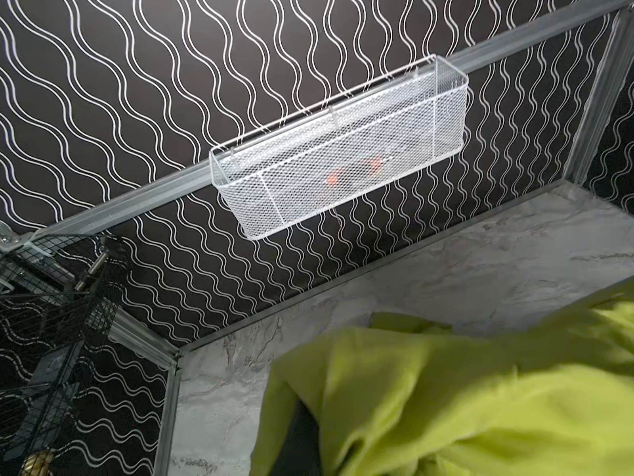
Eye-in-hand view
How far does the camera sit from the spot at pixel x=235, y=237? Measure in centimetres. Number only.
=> 60.0
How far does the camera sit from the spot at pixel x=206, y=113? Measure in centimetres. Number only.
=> 44.3
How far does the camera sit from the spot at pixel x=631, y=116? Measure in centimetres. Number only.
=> 54.1
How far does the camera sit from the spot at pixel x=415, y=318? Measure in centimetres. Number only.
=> 56.9
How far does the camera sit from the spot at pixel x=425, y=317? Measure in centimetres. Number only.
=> 57.5
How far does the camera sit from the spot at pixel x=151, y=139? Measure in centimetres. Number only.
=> 44.7
